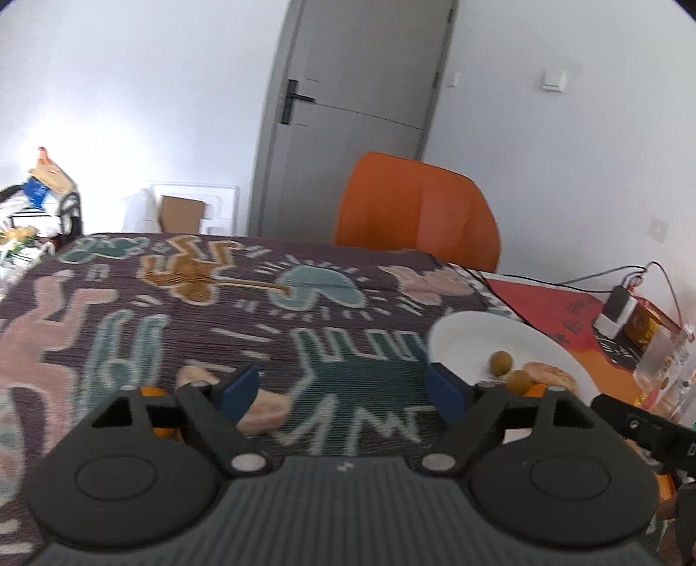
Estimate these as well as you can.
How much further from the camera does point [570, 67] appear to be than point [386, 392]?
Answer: around 0.421 metres
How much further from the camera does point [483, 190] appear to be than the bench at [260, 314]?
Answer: around 0.882 metres
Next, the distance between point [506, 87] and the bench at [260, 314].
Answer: around 1.311 metres
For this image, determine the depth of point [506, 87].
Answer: around 0.999 metres
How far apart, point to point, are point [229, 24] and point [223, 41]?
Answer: around 0.097 metres
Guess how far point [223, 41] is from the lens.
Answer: around 1.114 metres
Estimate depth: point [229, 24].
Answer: around 1.071 metres
